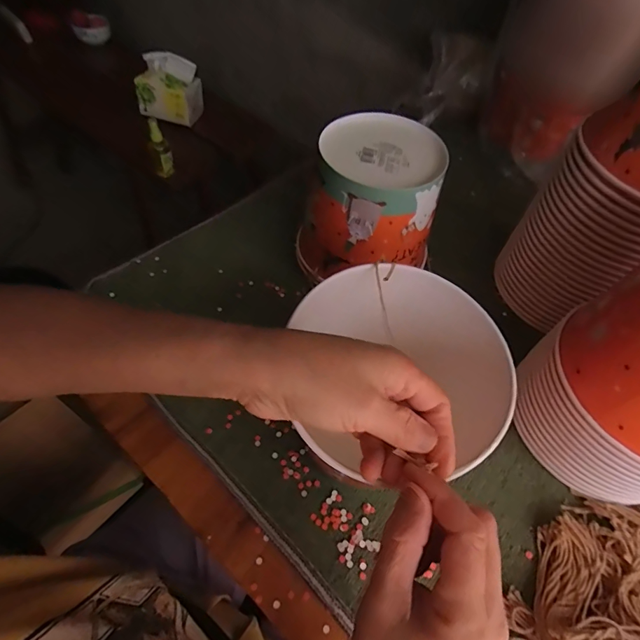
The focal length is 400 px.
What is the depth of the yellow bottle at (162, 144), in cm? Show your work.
Endpoints: (151, 117), (166, 178)
Real size ≈ 13.7 cm
Size in pixels = √((166 − 151)² + (178 − 117)²) = 63 px
Depth = focal length × real size ÷ size in pixels = 400 × 13.7 ÷ 63 = 87.0 cm
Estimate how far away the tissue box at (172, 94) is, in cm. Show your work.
Endpoints: (168, 51), (168, 122)
Real size ≈ 17.3 cm
Size in pixels = 122 − 51 = 71 px
Depth = focal length × real size ÷ size in pixels = 400 × 17.3 ÷ 71 = 97.5 cm
